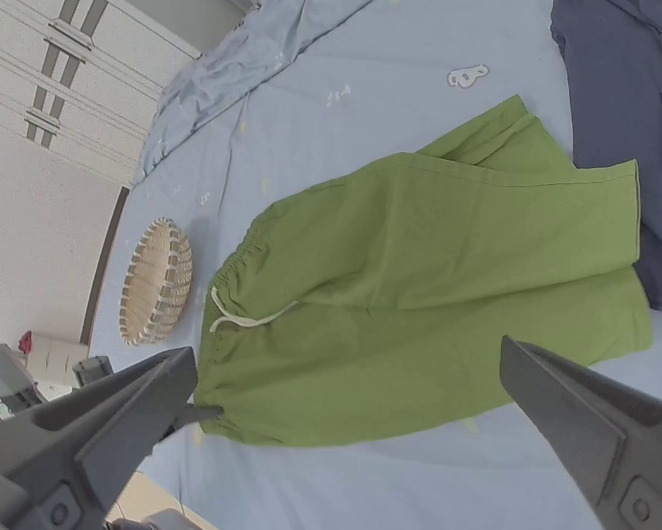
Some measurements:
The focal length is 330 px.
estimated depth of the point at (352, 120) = 44.9 cm
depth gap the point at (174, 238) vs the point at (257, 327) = 15.5 cm
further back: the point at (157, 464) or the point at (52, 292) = the point at (52, 292)
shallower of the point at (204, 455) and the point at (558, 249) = the point at (558, 249)
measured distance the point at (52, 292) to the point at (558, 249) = 387.9 cm
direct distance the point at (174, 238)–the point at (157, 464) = 44.1 cm
